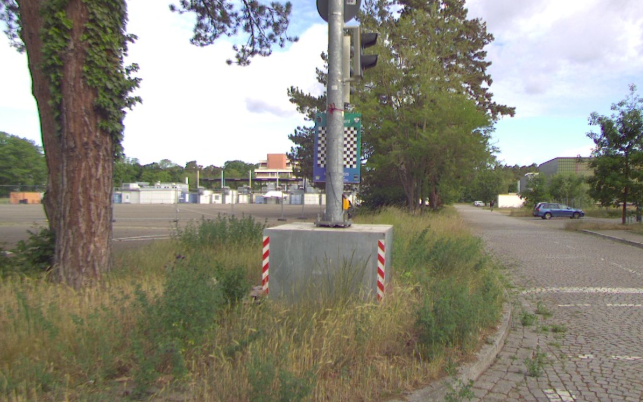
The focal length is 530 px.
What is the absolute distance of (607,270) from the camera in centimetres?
1115

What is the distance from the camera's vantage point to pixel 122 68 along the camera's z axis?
712 centimetres

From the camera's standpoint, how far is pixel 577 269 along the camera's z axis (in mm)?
11604

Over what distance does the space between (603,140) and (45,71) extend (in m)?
31.2

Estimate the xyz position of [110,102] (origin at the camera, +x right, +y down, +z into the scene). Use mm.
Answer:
(-2594, -1174, 6739)

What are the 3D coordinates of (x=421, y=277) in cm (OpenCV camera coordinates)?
(132, 97, 695)

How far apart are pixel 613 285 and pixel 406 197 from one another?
29430 millimetres

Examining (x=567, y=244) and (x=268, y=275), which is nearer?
(x=268, y=275)

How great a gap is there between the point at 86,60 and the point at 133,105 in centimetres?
82

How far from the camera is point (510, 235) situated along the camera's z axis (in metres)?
23.0

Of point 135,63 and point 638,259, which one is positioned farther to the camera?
point 638,259

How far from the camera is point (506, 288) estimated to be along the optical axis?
9.20m

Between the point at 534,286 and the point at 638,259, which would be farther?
the point at 638,259

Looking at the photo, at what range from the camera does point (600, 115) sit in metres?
30.5

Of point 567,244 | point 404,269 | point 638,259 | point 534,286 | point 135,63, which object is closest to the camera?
point 404,269

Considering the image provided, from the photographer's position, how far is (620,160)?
28053mm

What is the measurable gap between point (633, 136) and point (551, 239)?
1307 centimetres

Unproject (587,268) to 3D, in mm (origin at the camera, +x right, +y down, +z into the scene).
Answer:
(5979, 1456, 11689)

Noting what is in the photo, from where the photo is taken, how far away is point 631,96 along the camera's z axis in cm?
2992

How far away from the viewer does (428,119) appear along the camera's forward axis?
3435 cm

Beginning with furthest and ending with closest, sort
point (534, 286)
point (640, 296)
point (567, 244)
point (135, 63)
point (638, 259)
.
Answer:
1. point (567, 244)
2. point (638, 259)
3. point (534, 286)
4. point (640, 296)
5. point (135, 63)

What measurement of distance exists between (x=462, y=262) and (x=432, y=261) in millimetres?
434

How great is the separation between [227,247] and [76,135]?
3773 mm
